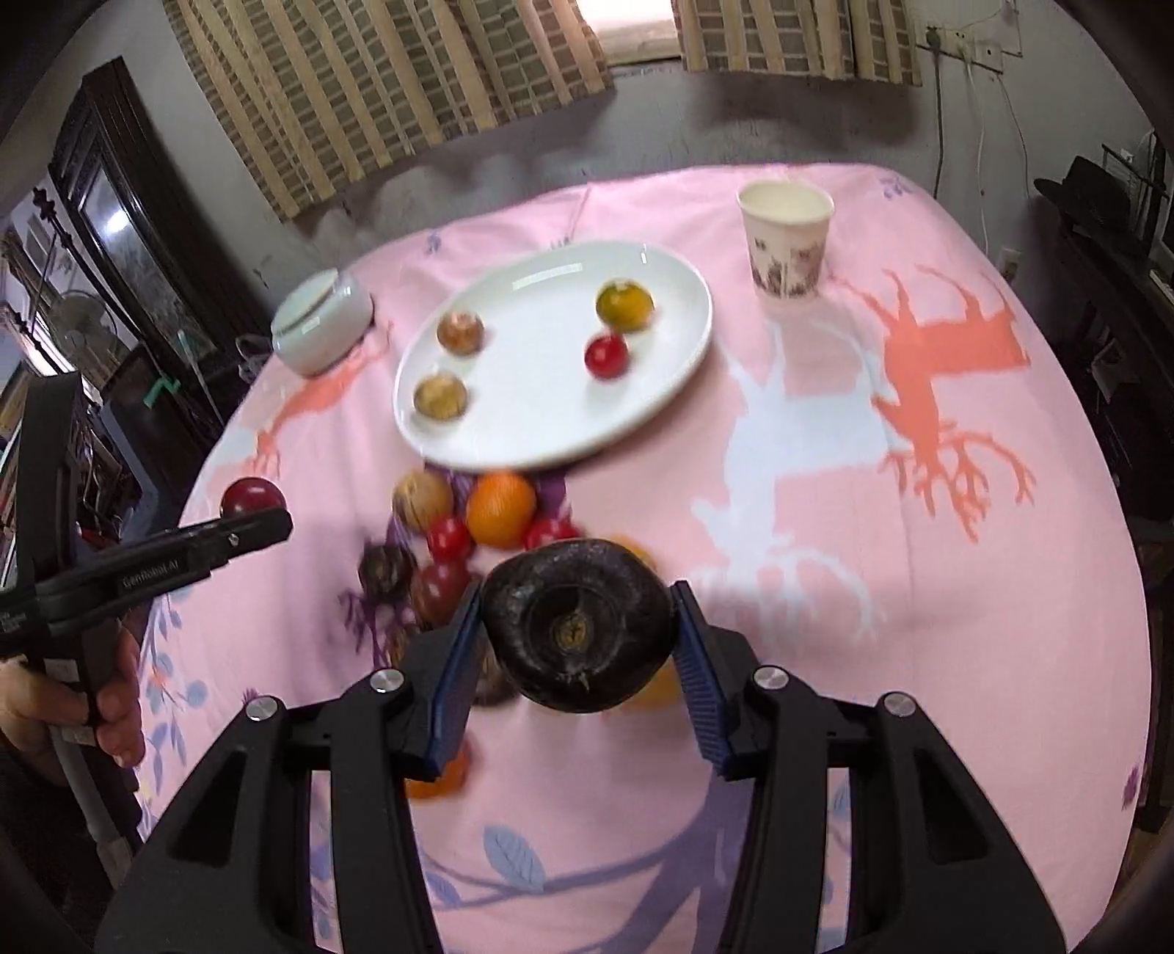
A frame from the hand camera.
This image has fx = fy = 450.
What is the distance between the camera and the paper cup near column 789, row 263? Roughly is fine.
Around 27 centimeters.
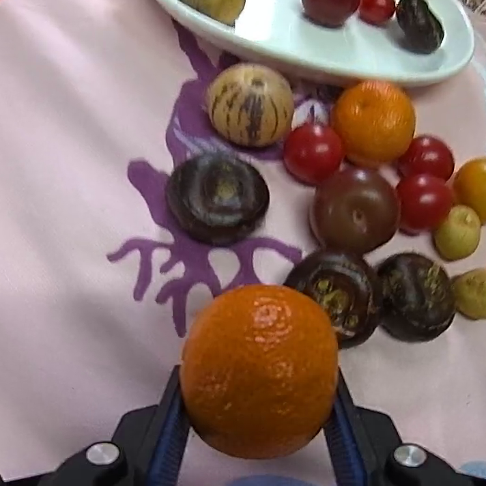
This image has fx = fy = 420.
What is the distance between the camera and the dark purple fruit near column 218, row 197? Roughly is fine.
Around 17 centimeters.
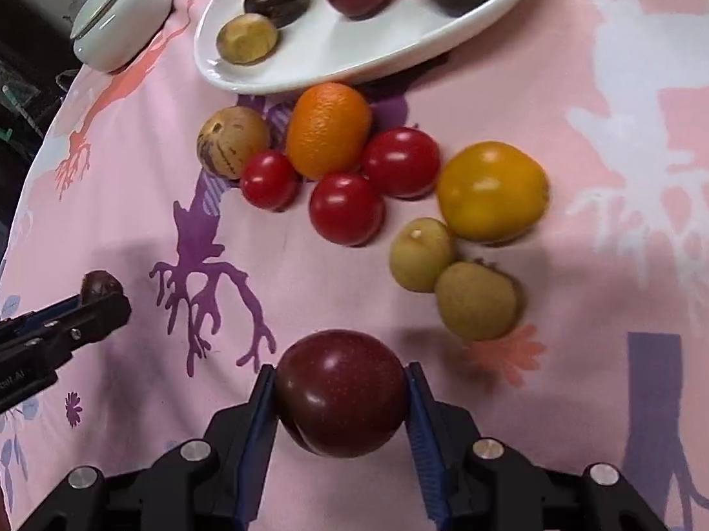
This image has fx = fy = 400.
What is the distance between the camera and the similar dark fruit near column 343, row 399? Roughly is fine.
Around 9 centimeters.
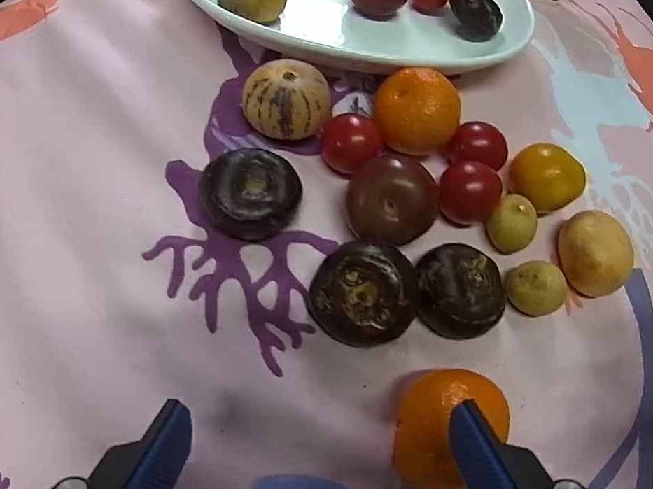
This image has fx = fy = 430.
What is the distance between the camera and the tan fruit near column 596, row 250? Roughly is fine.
Around 18 centimeters.
